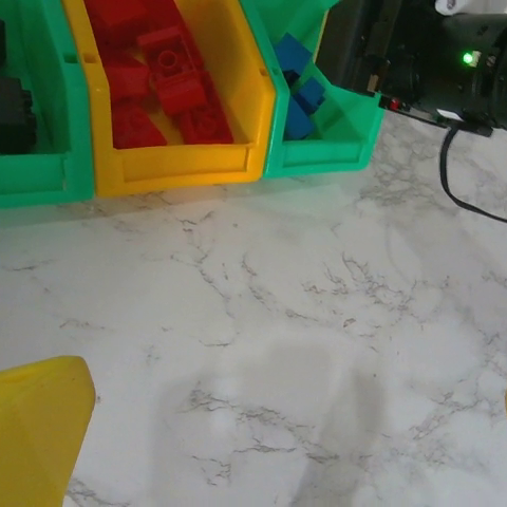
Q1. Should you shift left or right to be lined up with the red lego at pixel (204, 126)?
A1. Left.

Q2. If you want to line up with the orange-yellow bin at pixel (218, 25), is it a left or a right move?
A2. Left.

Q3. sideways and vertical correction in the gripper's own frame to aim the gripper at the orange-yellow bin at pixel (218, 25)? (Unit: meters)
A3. 0.064 meters left / 0.068 meters up.

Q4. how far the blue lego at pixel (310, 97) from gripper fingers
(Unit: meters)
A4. 0.327 meters.

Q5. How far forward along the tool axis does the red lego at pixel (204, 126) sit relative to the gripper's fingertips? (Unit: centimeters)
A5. 25.1 centimeters.

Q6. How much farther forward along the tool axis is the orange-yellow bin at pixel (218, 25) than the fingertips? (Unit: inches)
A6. 11.1 inches.

